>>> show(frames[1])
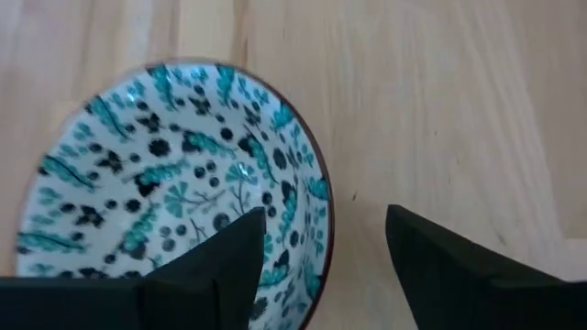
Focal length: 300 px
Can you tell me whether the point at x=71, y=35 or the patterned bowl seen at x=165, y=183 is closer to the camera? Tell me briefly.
That's the patterned bowl seen at x=165, y=183.
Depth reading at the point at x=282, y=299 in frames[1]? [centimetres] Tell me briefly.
Estimated at 10.9 cm.
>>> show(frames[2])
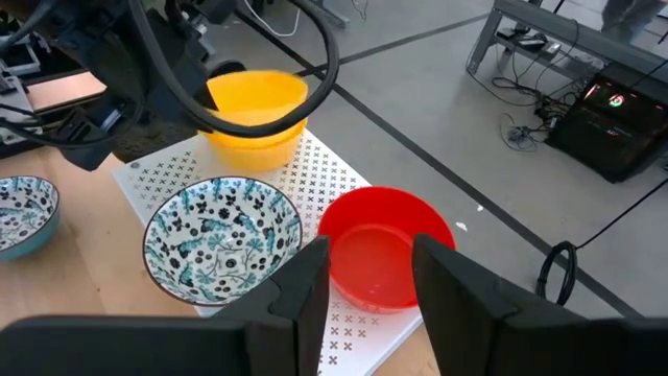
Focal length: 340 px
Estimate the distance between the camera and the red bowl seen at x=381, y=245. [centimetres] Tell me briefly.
It's roughly 32.9 cm from the lens.
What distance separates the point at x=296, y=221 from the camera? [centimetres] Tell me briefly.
Depth: 27.6 cm.
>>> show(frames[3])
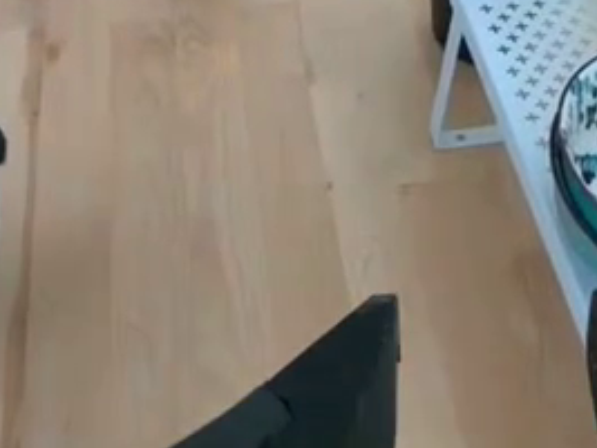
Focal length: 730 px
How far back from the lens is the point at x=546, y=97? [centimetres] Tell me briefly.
35.4 cm, roughly.
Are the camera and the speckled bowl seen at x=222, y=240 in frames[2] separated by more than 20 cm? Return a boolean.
True
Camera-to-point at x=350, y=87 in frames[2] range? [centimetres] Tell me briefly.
Somewhere near 225.4 cm.
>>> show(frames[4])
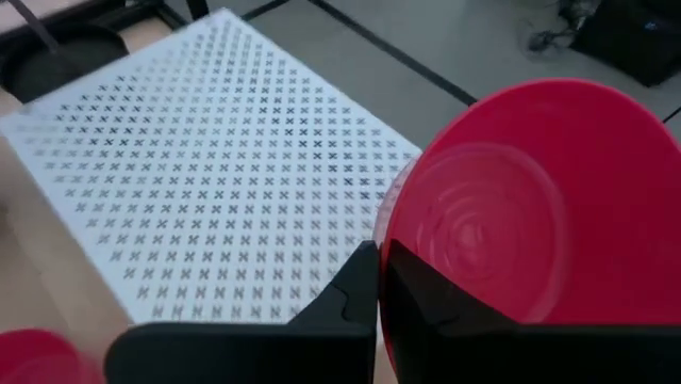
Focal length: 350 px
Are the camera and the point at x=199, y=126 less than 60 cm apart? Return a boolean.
True
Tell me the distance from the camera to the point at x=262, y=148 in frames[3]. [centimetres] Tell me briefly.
Its depth is about 50.9 cm.
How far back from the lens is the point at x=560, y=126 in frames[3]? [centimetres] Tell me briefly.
Estimated at 26.3 cm.
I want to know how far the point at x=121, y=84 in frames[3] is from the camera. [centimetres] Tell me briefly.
Maybe 54.5 cm.
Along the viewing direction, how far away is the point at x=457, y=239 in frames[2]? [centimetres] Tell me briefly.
Depth: 152.3 cm.
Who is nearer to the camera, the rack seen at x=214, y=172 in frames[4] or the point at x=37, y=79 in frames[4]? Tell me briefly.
It's the rack seen at x=214, y=172 in frames[4].
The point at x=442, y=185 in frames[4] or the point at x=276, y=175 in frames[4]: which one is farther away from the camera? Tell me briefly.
The point at x=276, y=175 in frames[4], by depth.
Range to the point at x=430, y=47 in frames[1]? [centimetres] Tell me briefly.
Maybe 15.1 cm.
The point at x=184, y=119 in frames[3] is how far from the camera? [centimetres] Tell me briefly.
I'd say 52.5 cm.
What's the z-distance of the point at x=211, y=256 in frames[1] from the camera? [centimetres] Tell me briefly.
The point at x=211, y=256 in frames[1] sits about 6.6 cm away.
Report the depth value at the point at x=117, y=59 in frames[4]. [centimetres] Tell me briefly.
It's 37.6 cm away.
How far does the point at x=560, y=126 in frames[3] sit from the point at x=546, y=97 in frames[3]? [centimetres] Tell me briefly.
I'd say 9.9 cm.
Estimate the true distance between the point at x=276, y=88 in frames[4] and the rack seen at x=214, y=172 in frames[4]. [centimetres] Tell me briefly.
Around 9.2 cm.
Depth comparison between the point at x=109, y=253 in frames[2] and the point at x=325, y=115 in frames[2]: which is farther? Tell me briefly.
It's the point at x=325, y=115 in frames[2].
